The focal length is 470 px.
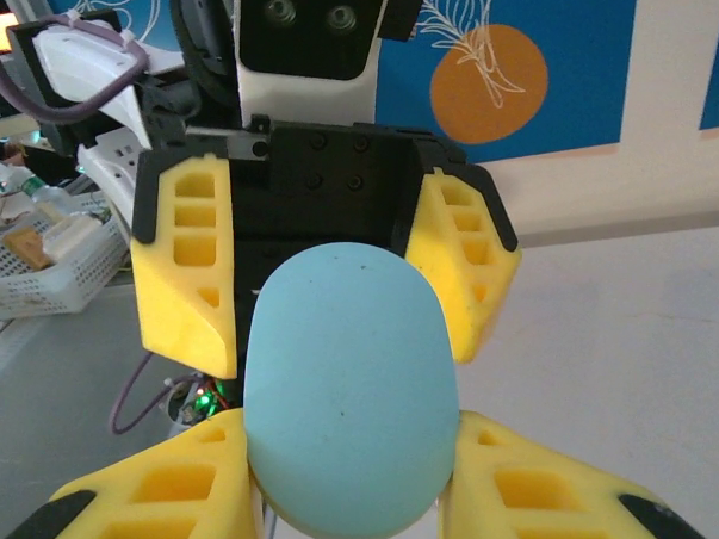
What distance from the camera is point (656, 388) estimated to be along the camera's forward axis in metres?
0.48

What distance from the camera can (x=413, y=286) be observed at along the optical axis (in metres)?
0.10

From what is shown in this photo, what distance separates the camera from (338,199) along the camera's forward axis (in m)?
0.17

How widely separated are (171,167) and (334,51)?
0.06m

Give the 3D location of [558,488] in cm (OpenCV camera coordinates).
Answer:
(2.8, 3.1, 6.6)

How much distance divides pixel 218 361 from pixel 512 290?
0.60 metres

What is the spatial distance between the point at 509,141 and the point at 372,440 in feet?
2.29

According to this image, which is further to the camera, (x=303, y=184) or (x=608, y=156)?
(x=608, y=156)

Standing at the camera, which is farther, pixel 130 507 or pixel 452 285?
pixel 452 285

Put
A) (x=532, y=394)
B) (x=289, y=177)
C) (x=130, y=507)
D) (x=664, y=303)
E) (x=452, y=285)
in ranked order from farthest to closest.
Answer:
(x=664, y=303)
(x=532, y=394)
(x=289, y=177)
(x=452, y=285)
(x=130, y=507)

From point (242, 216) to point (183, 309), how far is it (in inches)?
2.64

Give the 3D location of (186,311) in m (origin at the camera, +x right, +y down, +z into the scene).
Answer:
(-0.040, 0.010, 0.107)

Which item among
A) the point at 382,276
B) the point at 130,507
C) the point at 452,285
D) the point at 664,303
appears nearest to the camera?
the point at 130,507

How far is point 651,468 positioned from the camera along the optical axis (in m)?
0.41

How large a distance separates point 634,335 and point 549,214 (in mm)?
278

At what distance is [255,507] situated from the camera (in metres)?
0.06

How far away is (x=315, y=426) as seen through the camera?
0.266 feet

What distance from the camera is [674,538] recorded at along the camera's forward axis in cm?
5.5

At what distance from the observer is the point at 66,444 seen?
54.6 centimetres

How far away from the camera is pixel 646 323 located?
1.826ft

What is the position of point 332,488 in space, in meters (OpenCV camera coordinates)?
(-0.005, 0.037, 0.078)

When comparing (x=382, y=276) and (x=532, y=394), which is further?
(x=532, y=394)

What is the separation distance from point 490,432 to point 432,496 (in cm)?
1.5
